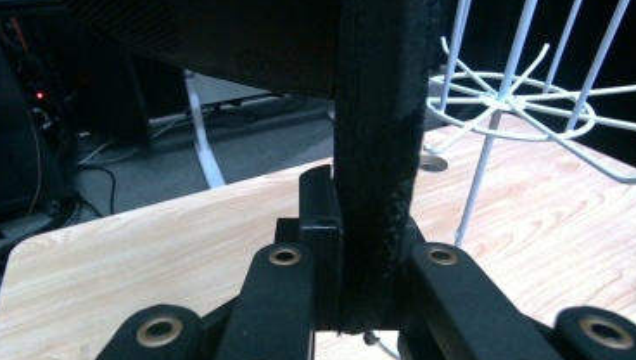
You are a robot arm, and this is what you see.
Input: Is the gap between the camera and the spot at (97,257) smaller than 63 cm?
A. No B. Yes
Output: B
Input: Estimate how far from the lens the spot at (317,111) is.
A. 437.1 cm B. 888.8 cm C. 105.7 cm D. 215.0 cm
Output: D
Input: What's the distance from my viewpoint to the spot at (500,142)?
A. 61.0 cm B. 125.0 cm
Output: A
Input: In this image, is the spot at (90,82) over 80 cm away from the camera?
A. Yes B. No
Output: A
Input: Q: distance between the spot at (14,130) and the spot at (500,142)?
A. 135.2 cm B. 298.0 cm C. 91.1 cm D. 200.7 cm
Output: A
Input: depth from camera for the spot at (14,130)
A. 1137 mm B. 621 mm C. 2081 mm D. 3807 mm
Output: A
